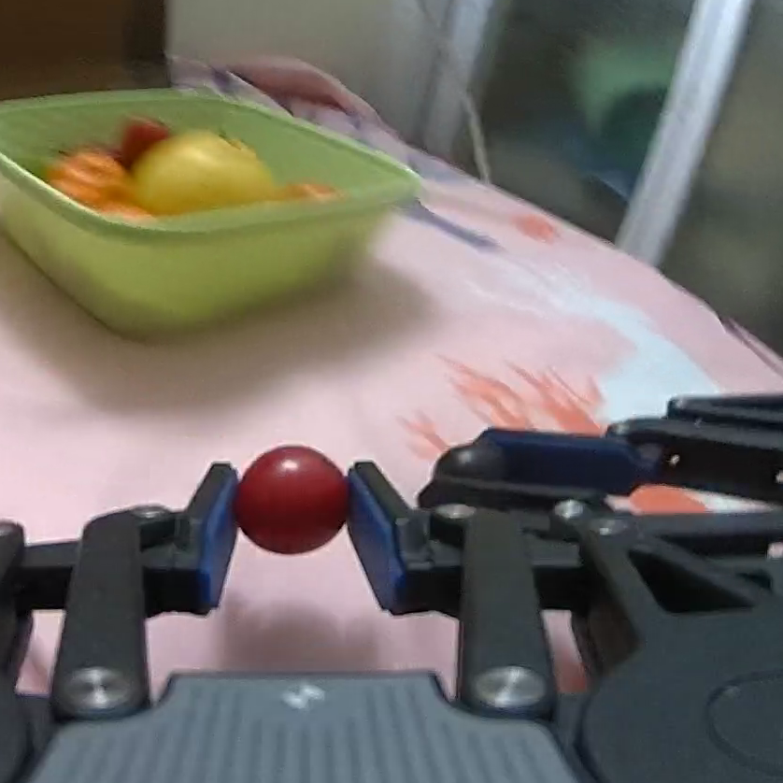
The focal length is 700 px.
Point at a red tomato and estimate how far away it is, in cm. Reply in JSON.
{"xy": [293, 491], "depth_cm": 14.0}
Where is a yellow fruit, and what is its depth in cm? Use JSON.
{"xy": [194, 171], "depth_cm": 26.3}
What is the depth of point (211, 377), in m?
0.240
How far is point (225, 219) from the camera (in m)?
0.225
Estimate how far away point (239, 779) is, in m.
0.045
